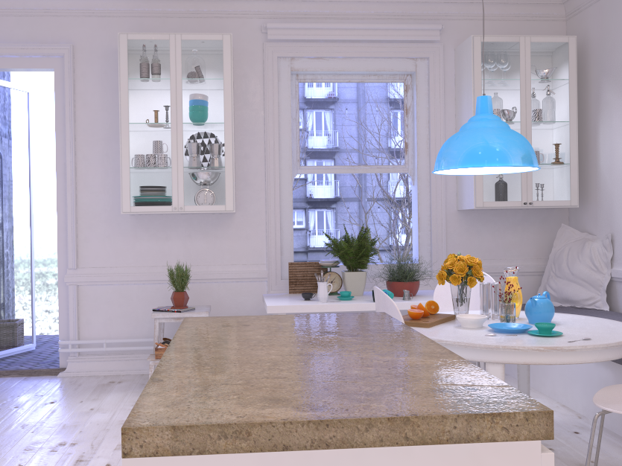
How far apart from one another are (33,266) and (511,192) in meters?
4.22

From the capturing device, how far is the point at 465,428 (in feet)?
3.32

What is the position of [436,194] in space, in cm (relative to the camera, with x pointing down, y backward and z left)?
(-31, -539, -102)

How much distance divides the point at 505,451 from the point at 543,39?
15.3 ft

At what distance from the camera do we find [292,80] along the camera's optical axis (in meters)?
5.38

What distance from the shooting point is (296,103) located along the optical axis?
540 centimetres

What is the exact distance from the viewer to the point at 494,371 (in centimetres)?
276

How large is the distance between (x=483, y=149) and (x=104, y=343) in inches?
127

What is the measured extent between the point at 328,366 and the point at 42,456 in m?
2.49

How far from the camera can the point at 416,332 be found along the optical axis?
177cm

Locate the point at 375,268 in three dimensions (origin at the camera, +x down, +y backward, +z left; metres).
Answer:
(0.29, -5.38, -0.52)

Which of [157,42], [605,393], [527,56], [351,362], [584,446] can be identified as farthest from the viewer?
[527,56]

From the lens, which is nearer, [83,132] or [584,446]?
[584,446]

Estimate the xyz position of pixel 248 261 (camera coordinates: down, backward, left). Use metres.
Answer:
(0.23, -5.23, 0.50)

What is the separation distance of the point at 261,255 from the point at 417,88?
186 centimetres

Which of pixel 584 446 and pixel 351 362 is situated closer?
pixel 351 362

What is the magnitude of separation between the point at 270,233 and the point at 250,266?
1.00ft

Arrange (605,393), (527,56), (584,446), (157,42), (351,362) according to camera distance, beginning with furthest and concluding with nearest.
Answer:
(527,56) → (157,42) → (584,446) → (605,393) → (351,362)

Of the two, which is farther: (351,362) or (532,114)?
(532,114)

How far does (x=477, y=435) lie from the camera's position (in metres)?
1.01

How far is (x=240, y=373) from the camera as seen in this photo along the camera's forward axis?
130cm

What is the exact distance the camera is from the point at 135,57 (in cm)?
472

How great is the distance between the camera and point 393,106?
18.0 ft
